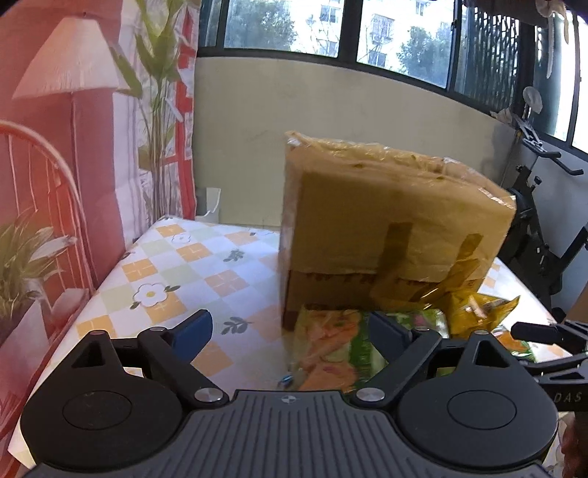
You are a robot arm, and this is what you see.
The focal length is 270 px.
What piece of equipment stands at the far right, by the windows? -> An exercise bike
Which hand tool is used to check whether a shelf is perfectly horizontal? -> A spirit level
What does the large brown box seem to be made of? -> Cardboard
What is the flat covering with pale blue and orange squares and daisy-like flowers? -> It is a checked tablecloth.
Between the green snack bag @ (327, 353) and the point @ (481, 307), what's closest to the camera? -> The green snack bag
